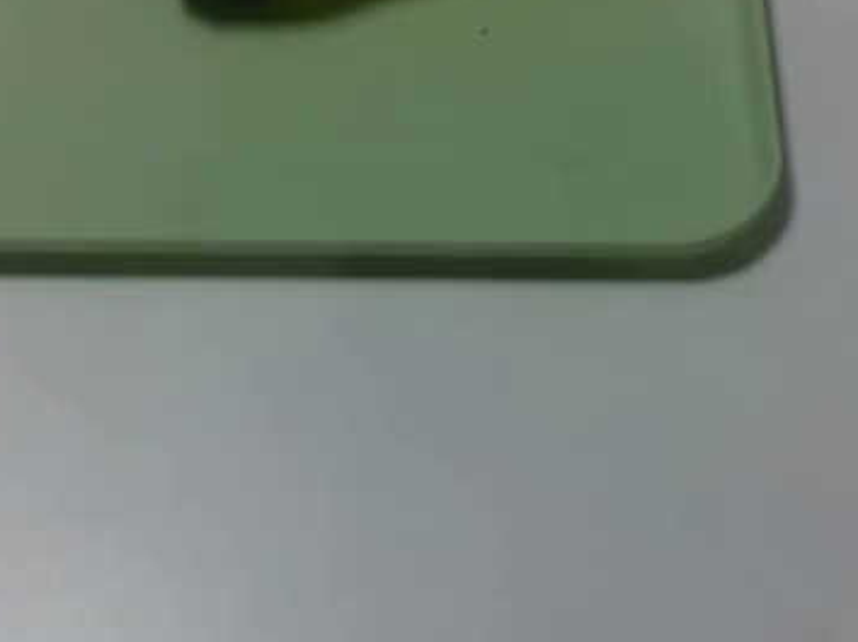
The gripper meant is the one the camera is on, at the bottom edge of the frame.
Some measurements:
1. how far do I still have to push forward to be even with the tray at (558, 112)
33.5 centimeters
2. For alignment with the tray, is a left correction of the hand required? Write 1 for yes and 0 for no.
0
